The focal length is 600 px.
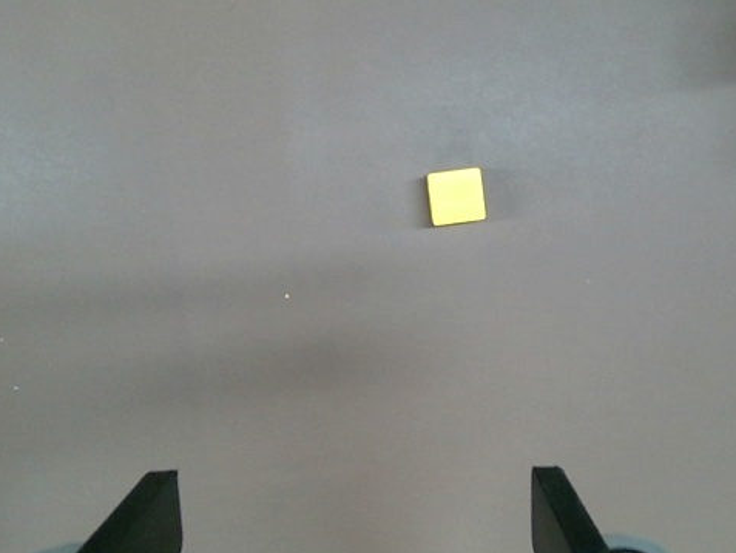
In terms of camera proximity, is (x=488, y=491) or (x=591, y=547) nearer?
(x=591, y=547)

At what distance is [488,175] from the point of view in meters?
0.593

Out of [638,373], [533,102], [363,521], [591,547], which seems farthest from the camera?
[363,521]

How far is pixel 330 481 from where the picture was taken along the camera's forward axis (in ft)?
2.168

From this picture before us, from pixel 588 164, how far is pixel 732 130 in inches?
5.69

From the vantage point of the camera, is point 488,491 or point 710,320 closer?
point 710,320

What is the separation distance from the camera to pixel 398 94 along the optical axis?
58.5cm

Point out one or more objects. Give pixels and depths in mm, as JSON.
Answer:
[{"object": "brown worktop", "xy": [207, 121], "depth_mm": 603}, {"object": "yellow block", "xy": [455, 198], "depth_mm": 564}]

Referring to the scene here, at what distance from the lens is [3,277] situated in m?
0.645

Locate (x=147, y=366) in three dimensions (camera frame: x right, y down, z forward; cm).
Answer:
(-23.6, 9.7, 65.2)

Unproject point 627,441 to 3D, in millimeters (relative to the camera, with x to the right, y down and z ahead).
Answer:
(278, 176, 630)

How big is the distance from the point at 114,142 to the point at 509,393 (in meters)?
0.483

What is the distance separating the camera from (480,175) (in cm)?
59.3

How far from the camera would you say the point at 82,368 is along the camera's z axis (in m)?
0.657

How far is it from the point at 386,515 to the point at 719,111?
54.4 centimetres

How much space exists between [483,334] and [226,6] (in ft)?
1.368

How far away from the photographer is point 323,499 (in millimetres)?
665

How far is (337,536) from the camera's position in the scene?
0.672 meters
